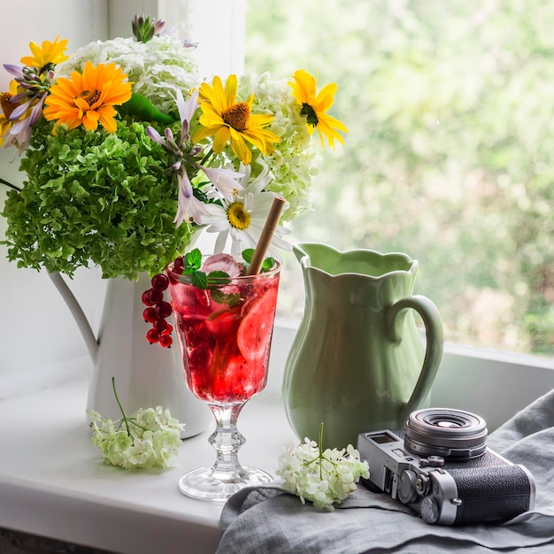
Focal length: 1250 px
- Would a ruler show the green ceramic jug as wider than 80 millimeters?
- yes
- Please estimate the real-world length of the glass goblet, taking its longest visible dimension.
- It's 160 millimeters long.
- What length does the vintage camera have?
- 125 millimeters or so.
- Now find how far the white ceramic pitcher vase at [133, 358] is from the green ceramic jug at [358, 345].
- It's about 182 millimeters.
